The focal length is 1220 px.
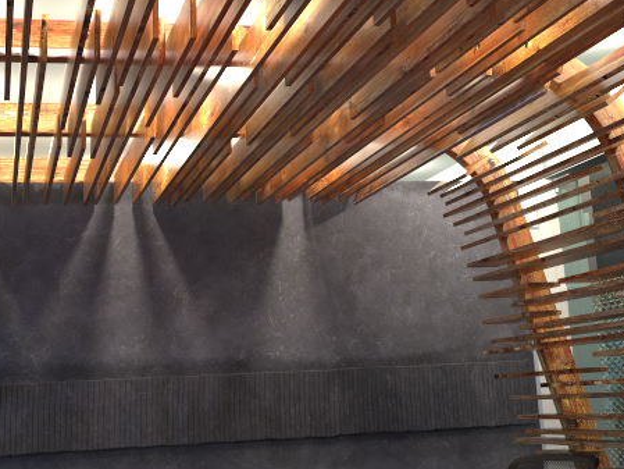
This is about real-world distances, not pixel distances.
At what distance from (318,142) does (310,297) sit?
83.0 inches

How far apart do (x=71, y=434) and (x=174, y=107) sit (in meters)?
3.25

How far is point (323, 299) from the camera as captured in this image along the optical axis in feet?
30.0

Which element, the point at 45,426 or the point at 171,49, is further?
the point at 45,426

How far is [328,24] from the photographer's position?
181 inches

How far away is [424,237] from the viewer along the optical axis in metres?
9.38

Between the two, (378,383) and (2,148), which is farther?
(2,148)

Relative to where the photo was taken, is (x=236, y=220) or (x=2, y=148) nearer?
(x=236, y=220)

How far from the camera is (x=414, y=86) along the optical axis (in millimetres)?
5723

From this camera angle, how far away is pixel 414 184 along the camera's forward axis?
941cm

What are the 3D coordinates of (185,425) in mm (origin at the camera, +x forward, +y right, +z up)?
(8765, -861, -1268)

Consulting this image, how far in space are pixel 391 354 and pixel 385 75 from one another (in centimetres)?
384

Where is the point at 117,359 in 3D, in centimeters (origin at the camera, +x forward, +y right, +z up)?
(873, -133, -83)

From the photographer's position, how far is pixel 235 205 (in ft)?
29.7

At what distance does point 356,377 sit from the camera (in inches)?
358

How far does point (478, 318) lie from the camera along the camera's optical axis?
940 cm

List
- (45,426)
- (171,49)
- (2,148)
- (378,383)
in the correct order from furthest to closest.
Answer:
(2,148) → (378,383) → (45,426) → (171,49)

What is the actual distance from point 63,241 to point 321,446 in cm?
231

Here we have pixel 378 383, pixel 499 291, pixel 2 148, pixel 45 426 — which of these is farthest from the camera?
pixel 2 148

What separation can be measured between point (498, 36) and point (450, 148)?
214 centimetres

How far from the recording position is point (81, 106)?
5.78 meters

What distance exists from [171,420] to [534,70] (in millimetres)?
4162

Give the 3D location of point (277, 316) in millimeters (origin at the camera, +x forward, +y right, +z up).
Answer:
(9034, -247, -569)
